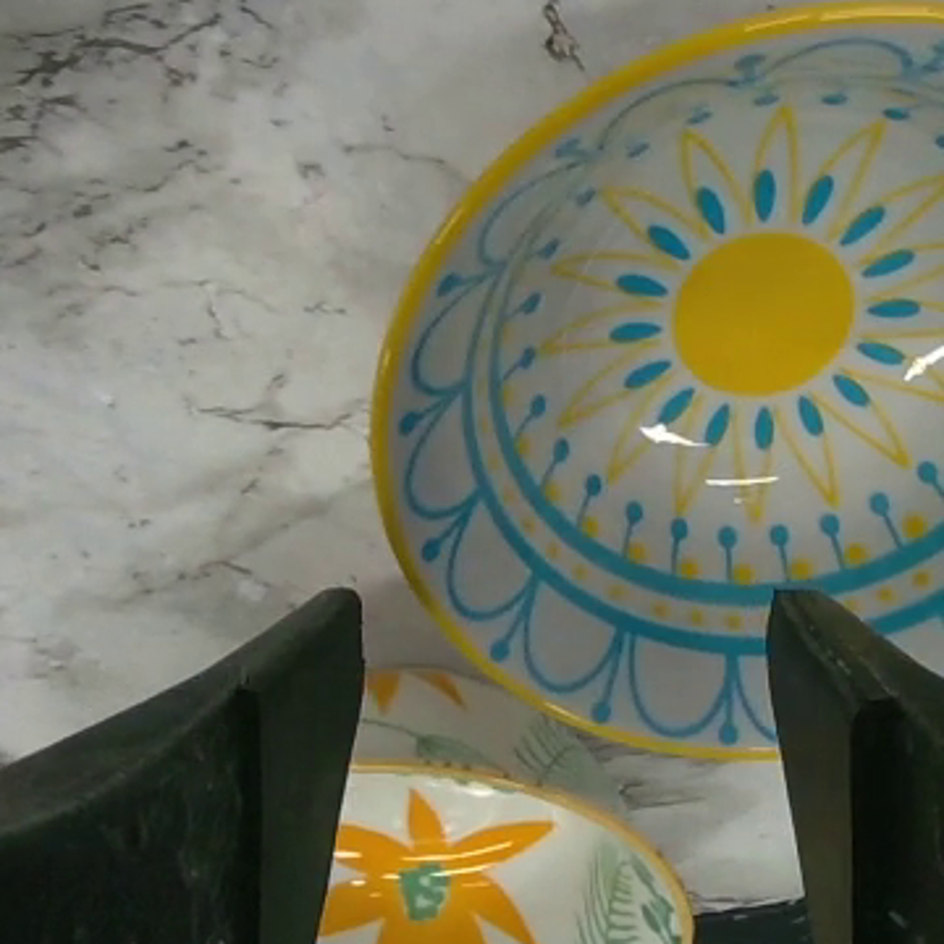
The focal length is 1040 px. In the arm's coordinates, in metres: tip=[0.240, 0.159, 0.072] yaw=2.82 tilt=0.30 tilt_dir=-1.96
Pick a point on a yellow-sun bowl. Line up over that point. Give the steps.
Yellow-sun bowl: pixel (819, 347)
Spot straight below the gripper: (566, 481)
Error right in the picture ≈ 0.045 m
Error up in the picture ≈ 0.016 m
Picture right, in the arm's axes = (cos(yaw), sin(yaw)) = (cos(2.82), sin(2.82)) = (-0.949, 0.316)
Picture up, in the arm's axes = (-sin(yaw), cos(yaw)) = (-0.316, -0.949)
Move = error right · picture right + error up · picture up = 0.045 · (-0.949, 0.316) + 0.016 · (-0.316, -0.949) = (-0.048, -0.001) m
New position = tip + move = (0.240, 0.159) + (-0.048, -0.001) = (0.192, 0.158) m
Length of the move = √((-0.048)² + (-0.001)²) = 0.048 m
Lined up already (within 0.02 m)? 0.048 ≥ 0.02, so no
